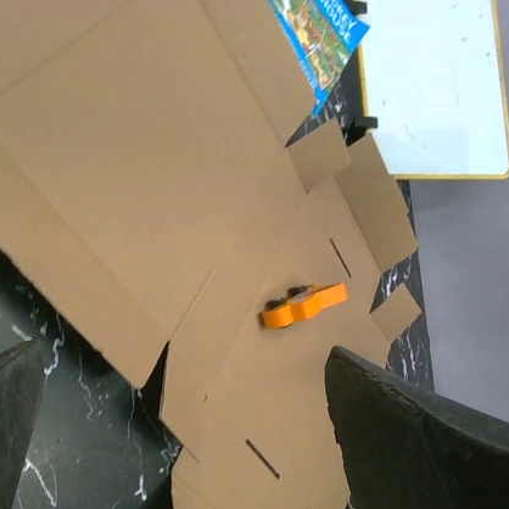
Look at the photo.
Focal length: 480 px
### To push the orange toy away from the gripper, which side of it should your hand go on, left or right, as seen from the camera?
Left

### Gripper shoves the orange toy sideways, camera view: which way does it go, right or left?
Right

